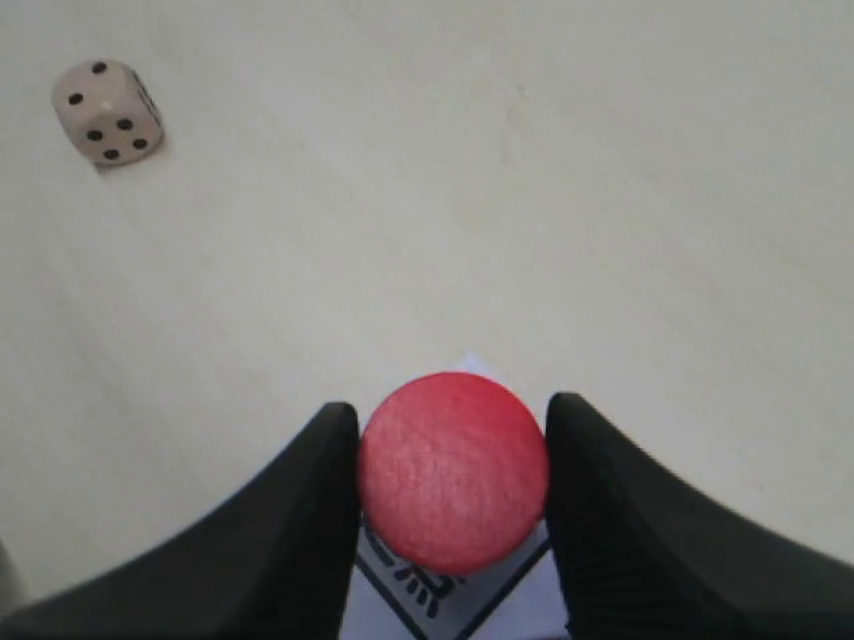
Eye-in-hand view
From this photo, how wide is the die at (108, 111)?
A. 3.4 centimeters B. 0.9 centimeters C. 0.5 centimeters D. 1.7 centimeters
A
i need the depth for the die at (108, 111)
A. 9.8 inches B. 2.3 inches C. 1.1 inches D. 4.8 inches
A
